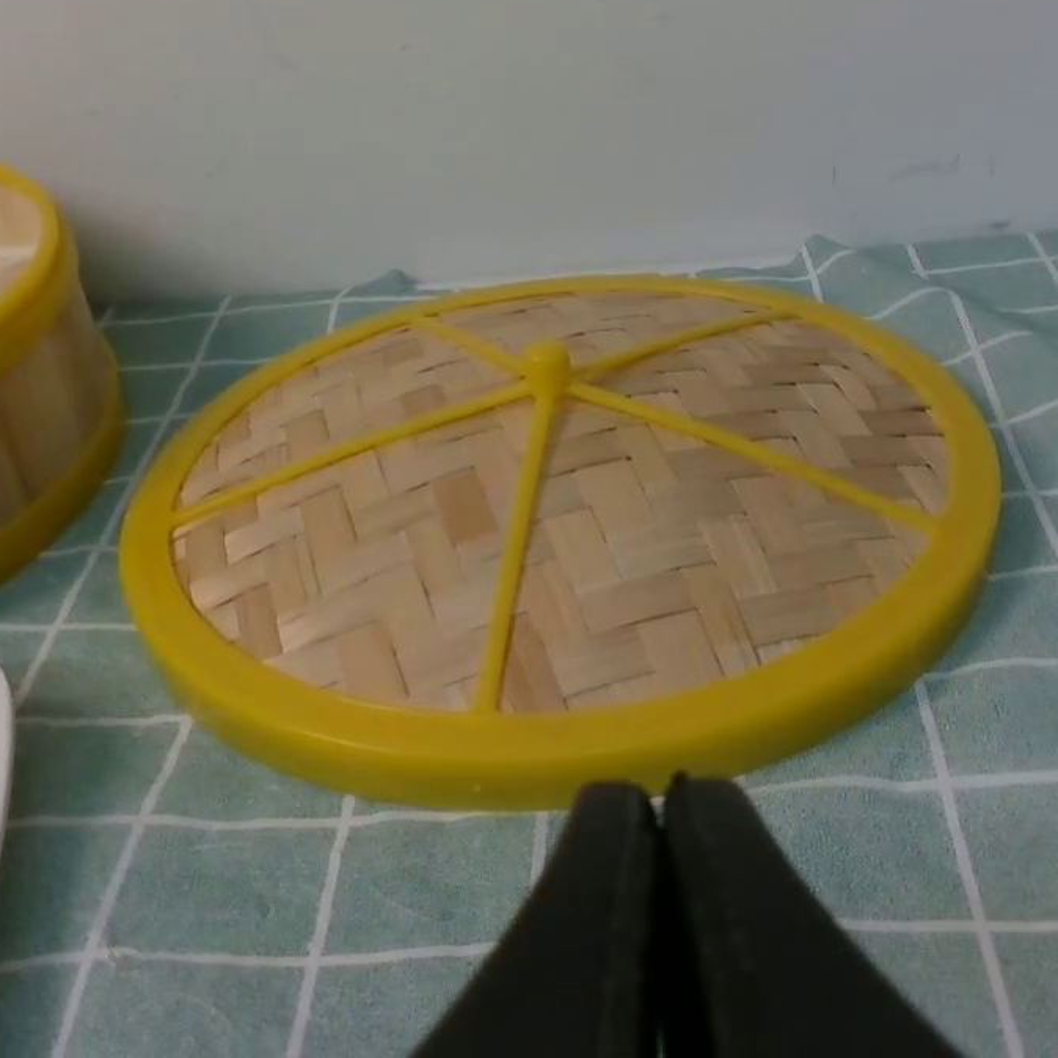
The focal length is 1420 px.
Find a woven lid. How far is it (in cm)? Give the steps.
Position in the image: (550, 523)
Endpoints: (140, 621), (994, 458)
Span in pixels = sqrt((994 - 140)^2 + (621 - 458)^2) = 869 px
Physical span ≈ 23.9 cm
Distance = focal length * physical span / span in pixels = 1420 * 23.9 / 869 = 39.1 cm
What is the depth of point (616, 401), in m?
0.426
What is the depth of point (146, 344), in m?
0.560
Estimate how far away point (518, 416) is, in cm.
42.3
